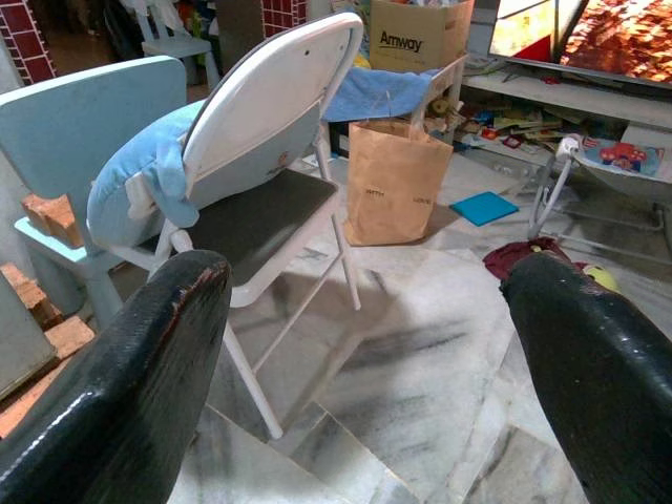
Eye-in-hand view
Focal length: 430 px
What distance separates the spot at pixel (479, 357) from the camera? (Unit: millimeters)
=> 1007
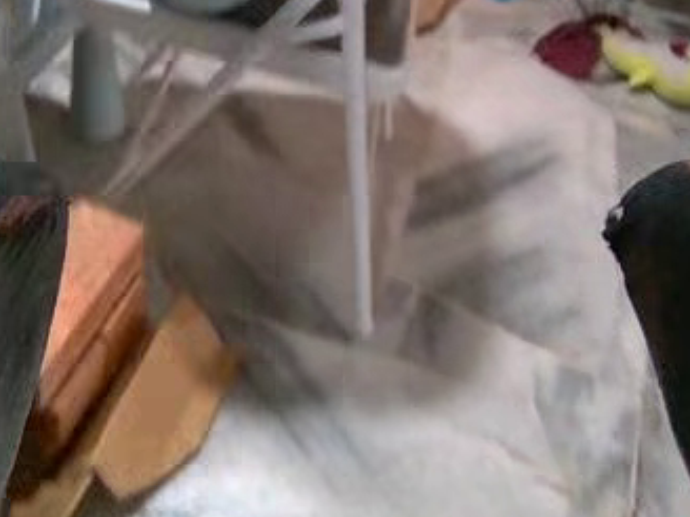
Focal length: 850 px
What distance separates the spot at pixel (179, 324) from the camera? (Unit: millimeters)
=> 950
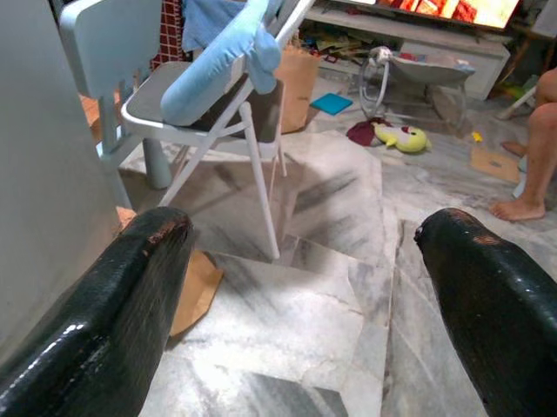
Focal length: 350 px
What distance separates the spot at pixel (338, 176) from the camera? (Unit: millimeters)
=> 1358
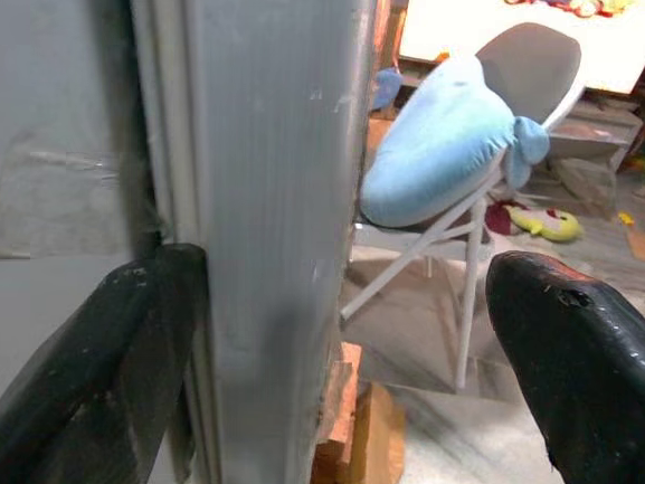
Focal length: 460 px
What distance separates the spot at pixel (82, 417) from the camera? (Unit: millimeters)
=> 56
